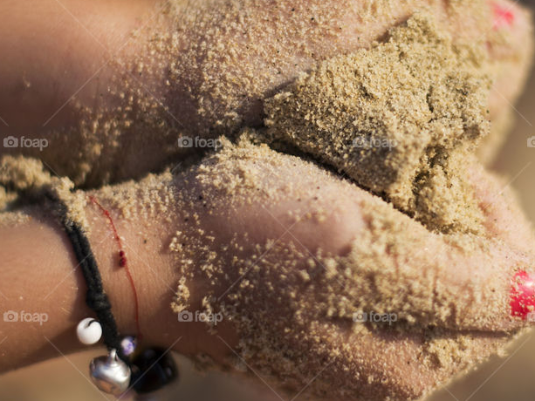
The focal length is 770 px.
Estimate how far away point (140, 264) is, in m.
0.226
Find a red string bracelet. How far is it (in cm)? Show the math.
Position in the image: (122, 259)
Endpoints: (91, 194), (141, 334)
Span in the image = √((141 − 91)² + (334 − 194)²) = 149 px
Physical span ≈ 4.4 cm
Depth = focal length × physical span / span in the image = 770 × 4.4 / 149 = 22.7 cm
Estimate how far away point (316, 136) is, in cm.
22.8
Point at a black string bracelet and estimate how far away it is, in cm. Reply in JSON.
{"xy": [120, 350], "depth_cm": 23.5}
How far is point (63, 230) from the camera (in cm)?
22.9
